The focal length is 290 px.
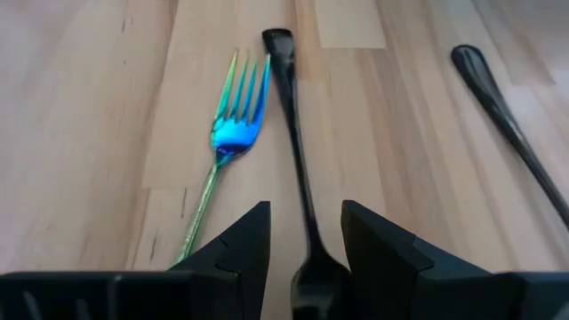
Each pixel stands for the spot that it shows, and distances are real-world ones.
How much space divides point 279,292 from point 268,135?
0.073m

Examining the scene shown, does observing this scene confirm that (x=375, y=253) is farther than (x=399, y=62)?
No

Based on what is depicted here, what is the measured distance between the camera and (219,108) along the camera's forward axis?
0.152 m

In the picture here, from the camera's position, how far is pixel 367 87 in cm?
16.4

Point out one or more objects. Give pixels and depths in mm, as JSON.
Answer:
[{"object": "iridescent fork", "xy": [233, 124], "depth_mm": 145}, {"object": "dark fork", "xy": [293, 133], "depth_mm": 147}]

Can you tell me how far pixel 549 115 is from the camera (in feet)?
0.520

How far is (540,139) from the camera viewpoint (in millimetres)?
151

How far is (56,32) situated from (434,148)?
232 mm

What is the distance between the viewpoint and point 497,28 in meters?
0.192

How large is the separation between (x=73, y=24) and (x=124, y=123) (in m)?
0.091

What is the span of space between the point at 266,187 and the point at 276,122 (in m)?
0.037

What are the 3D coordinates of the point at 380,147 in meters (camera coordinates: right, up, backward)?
(0.049, 0.007, -0.146)

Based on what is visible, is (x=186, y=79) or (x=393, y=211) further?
(x=186, y=79)

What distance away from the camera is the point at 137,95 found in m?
0.156

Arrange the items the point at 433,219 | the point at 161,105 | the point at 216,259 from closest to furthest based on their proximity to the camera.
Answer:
1. the point at 216,259
2. the point at 433,219
3. the point at 161,105

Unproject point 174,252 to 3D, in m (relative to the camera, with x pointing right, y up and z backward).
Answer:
(-0.045, -0.037, -0.119)

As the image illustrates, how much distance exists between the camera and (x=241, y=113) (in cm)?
15.0

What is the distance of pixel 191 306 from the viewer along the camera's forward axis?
0.035 meters
